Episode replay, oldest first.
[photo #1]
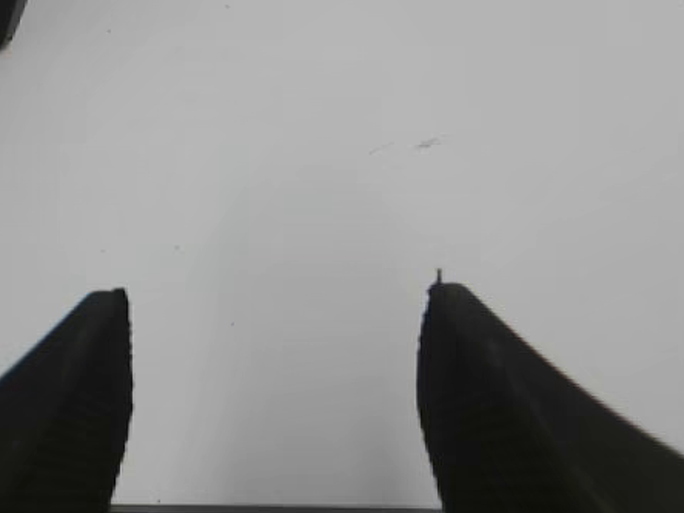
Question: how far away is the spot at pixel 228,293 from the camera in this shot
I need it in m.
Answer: approx. 0.349 m

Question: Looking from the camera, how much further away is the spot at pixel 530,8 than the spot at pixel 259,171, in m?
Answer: approx. 0.066 m

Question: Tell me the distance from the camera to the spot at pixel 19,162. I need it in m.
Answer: approx. 0.371 m

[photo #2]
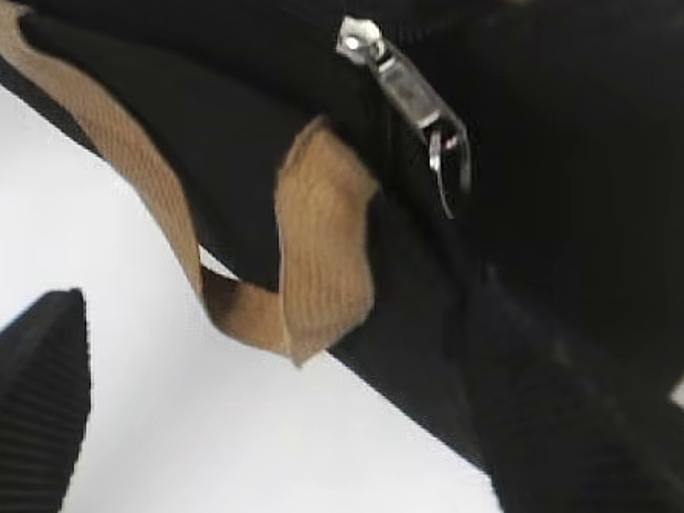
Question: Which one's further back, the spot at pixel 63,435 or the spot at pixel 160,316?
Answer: the spot at pixel 160,316

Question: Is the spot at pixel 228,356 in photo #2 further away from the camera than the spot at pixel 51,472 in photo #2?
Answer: yep

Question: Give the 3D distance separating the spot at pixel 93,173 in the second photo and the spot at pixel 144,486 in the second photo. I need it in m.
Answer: approx. 0.175 m

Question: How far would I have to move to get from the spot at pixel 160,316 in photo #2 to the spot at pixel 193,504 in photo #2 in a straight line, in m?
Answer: approx. 0.095 m

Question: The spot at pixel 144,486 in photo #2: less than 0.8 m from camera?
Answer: yep

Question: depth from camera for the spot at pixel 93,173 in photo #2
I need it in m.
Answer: approx. 0.432 m

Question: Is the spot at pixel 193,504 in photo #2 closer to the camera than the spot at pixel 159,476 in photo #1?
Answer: nope

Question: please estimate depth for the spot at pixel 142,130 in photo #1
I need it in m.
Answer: approx. 0.385 m

